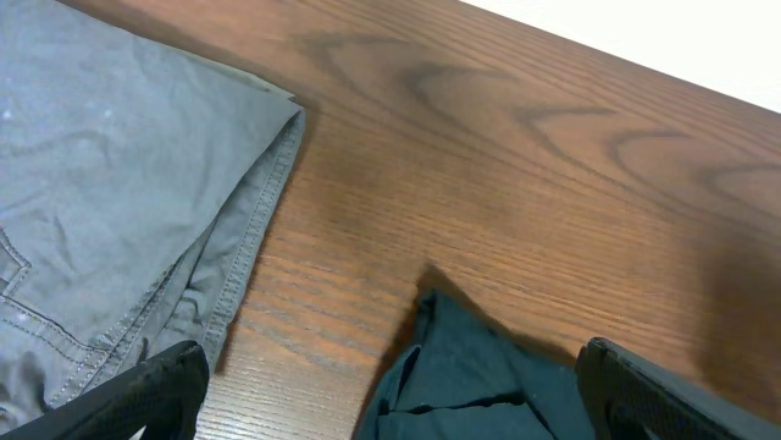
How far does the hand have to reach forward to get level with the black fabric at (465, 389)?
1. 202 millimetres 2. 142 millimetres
2. 142 millimetres

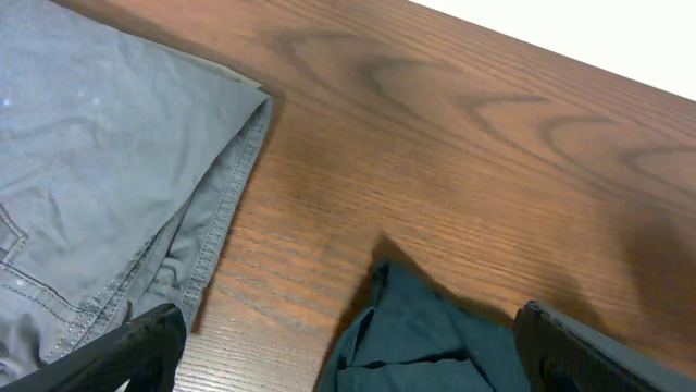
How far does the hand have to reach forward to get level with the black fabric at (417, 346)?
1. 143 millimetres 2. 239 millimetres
1. 143 millimetres

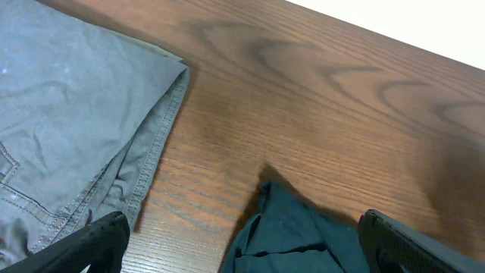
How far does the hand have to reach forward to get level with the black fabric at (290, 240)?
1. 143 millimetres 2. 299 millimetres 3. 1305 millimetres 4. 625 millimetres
1. 143 millimetres

